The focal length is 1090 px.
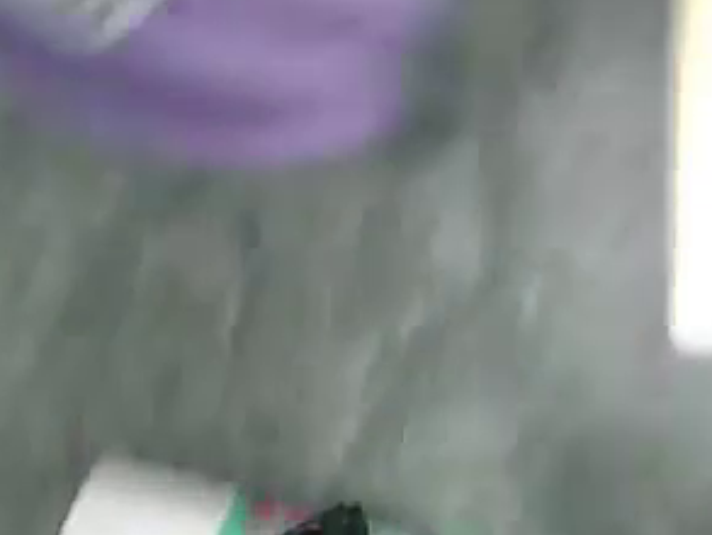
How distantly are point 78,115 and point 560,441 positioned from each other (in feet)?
0.295

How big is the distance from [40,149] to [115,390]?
1.53 inches

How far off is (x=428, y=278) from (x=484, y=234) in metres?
0.011

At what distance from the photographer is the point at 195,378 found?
0.569ft

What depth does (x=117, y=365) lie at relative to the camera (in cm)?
17.5

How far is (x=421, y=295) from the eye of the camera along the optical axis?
6.72 inches

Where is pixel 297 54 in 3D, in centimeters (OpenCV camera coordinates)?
(-0.9, -3.3, 17.5)

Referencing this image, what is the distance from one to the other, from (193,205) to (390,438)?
0.047 meters

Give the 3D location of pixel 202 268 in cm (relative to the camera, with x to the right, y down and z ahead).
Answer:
(-2.4, 0.0, 17.4)

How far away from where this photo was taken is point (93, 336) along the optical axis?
0.575 ft

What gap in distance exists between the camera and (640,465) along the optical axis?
0.165m

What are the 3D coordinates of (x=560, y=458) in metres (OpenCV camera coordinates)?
(0.032, 0.030, 0.167)

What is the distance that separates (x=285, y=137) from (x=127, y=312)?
3.7 cm

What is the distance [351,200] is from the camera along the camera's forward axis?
6.81 inches

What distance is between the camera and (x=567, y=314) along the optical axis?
0.168 m

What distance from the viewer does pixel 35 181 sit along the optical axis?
0.178m

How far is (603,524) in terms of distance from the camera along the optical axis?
165mm

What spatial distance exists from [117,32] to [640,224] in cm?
8.6
